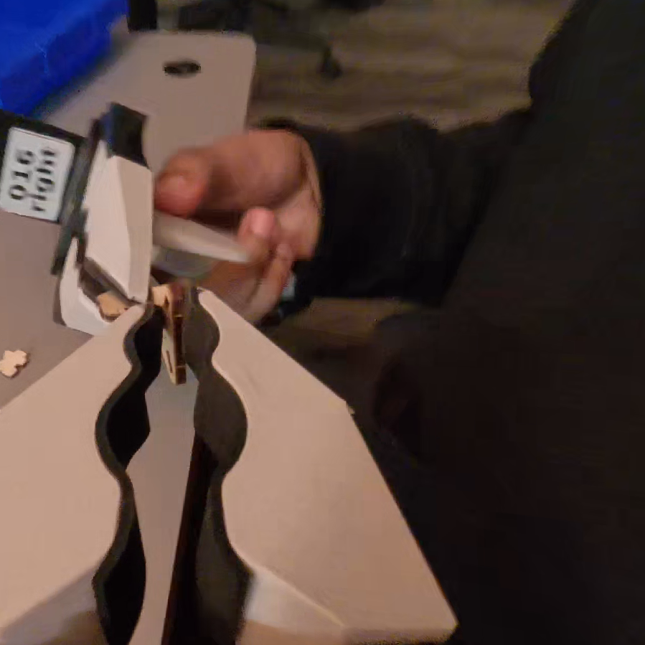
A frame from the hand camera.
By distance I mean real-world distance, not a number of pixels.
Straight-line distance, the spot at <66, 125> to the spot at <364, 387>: 30.9 cm.
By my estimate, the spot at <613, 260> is 25.4 cm from the camera.
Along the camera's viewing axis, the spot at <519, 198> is 30.9 cm out.
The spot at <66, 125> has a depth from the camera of 43.9 cm.
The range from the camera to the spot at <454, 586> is 7.3 cm.
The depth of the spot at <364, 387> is 38.2 cm.
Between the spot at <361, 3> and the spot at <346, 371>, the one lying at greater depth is the spot at <361, 3>.
